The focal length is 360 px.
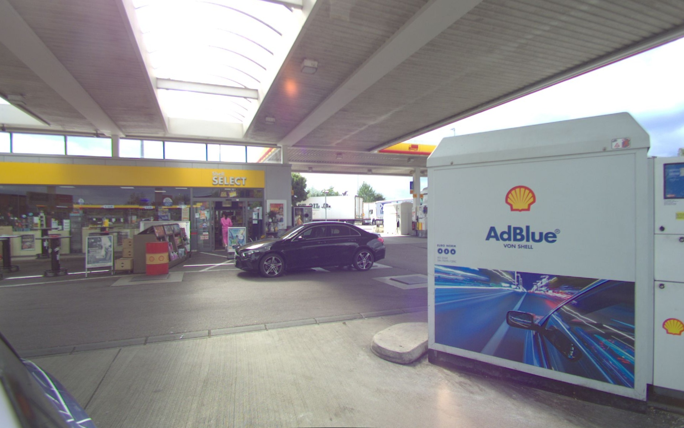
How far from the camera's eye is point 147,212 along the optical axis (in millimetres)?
22284

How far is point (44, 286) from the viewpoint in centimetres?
883

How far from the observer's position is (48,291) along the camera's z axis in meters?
8.13

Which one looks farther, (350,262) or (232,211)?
(232,211)

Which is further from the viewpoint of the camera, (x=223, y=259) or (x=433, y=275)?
(x=223, y=259)

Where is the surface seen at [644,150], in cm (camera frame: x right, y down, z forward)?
(229, -45, 264)

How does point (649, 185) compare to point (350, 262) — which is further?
point (350, 262)

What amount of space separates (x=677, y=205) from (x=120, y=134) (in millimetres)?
16672

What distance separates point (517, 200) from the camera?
3.19 metres

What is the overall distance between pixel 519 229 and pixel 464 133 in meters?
1.04

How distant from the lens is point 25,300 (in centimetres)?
715

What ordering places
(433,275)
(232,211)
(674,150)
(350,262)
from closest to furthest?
(674,150) → (433,275) → (350,262) → (232,211)

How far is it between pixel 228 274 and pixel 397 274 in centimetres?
490

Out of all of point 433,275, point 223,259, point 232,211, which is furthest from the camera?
point 232,211

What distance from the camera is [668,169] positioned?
2.69m

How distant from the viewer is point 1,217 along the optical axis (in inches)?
545

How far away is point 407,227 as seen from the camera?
27349 mm

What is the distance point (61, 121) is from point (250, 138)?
271 inches

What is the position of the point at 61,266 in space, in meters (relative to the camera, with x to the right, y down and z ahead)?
(-9.42, 1.79, 12.16)

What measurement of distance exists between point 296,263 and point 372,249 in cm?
245

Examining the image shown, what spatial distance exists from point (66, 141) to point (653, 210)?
1810cm

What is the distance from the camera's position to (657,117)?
2.61 metres

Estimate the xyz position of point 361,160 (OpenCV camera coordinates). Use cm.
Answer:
(156, -324, 2269)
